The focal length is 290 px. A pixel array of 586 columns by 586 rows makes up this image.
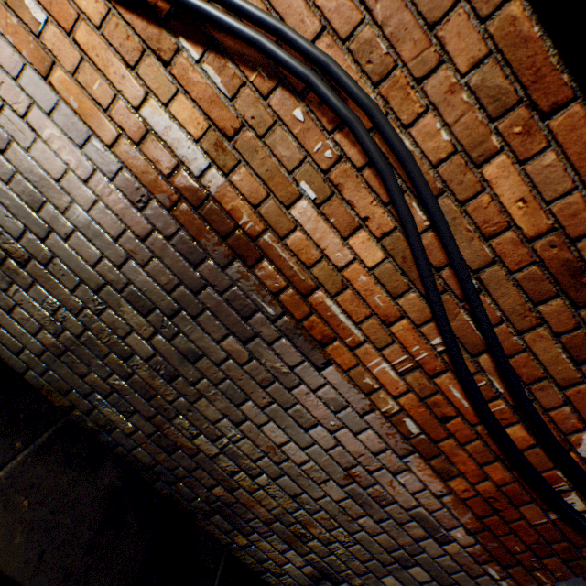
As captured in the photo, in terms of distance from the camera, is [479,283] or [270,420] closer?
[479,283]

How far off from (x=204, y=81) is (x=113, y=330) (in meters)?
1.15

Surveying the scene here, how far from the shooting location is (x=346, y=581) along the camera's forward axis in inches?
71.2

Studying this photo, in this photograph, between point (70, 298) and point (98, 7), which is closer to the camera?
point (98, 7)

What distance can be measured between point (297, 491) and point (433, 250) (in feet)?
4.75

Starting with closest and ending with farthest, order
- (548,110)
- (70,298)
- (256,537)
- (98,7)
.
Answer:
(548,110) → (98,7) → (70,298) → (256,537)

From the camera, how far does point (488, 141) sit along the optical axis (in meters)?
0.90

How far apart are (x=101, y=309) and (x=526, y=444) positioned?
2039 mm

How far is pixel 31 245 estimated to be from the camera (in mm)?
1324

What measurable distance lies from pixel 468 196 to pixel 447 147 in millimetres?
173

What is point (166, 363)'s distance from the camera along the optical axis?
1.44 meters

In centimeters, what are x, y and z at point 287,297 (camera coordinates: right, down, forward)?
(-2, 2, 124)

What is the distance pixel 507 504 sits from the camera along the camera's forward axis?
1.44 meters

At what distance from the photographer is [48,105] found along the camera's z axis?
1.12m

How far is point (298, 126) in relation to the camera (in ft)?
3.29

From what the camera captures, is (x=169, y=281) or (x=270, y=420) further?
(x=270, y=420)

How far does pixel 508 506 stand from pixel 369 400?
0.91 metres

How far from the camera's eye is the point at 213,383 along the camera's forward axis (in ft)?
4.74

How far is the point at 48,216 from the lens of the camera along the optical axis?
127 cm

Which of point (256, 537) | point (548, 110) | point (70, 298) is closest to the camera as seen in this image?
point (548, 110)

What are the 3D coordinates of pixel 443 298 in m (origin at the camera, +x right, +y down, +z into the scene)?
(0.58, 0.02, 1.13)

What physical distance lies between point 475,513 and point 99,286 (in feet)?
7.10

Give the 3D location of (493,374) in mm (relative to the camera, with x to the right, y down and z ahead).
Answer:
(829, 338, 1209)
